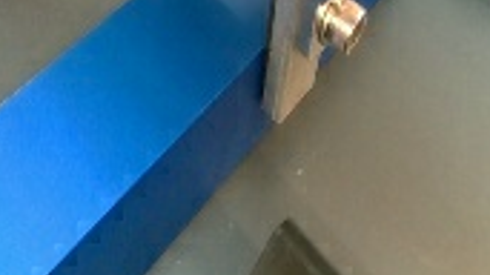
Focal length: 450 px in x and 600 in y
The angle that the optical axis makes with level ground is 54 deg.
